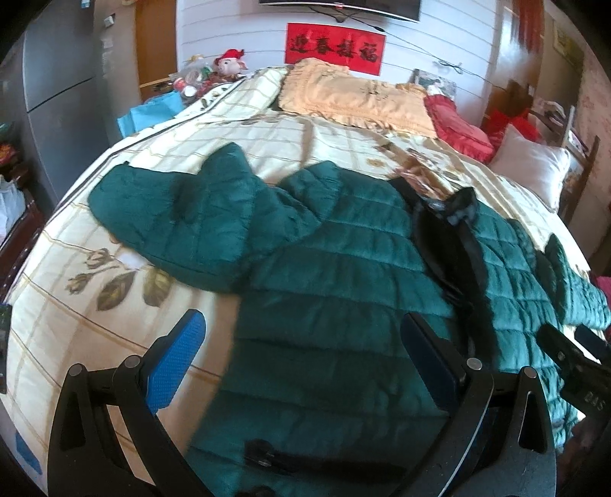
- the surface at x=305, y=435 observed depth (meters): 0.12
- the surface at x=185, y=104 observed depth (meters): 0.80
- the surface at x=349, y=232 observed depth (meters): 0.25
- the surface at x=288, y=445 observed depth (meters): 0.12
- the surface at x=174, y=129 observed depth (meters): 0.49
